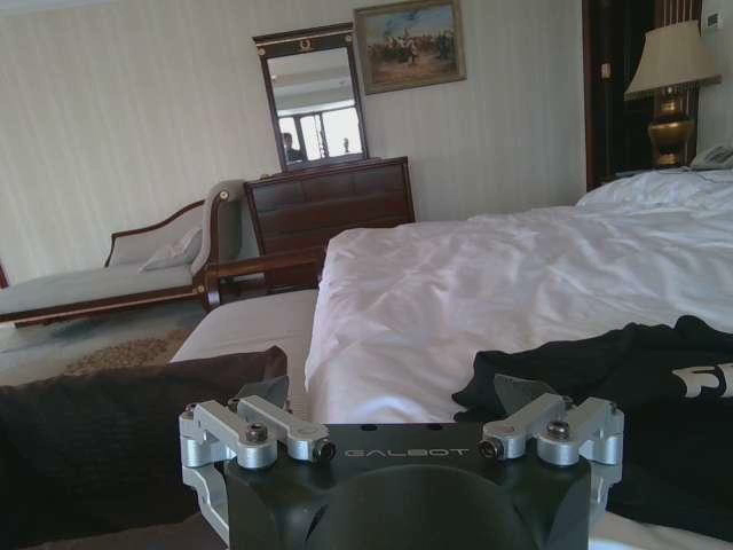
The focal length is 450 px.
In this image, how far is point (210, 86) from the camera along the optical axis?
3346 mm

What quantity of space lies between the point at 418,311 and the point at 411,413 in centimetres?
34.8

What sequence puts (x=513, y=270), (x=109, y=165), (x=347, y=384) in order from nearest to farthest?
(x=347, y=384) < (x=513, y=270) < (x=109, y=165)

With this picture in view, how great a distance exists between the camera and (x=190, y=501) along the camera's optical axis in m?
0.593

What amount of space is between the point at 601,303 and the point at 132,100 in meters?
3.638

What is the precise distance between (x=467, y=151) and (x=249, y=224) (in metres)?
1.818

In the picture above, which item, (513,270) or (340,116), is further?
(340,116)

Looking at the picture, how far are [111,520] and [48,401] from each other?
0.177 metres

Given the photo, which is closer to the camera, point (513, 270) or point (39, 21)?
point (513, 270)

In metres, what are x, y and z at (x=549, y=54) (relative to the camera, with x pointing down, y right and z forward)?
(-1.762, 1.403, 3.483)

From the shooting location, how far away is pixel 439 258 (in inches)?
46.14

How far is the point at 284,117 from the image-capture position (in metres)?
3.408

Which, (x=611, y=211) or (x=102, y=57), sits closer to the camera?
(x=611, y=211)

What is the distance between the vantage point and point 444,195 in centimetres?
368.7

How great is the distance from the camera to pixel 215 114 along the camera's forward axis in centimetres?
339.6

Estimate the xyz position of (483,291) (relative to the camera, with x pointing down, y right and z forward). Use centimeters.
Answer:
(1.9, 21.2, 83.1)

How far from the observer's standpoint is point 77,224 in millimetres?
3499

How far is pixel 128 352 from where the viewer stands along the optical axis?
2623mm

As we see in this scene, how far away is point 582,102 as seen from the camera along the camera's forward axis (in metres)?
3.588

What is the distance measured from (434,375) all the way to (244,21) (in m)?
3.509

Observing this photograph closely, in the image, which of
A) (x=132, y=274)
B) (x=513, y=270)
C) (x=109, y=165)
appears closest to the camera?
(x=513, y=270)

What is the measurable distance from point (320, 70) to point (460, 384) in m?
3.318

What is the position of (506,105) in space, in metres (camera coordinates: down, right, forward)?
(-1.384, 1.092, 3.555)
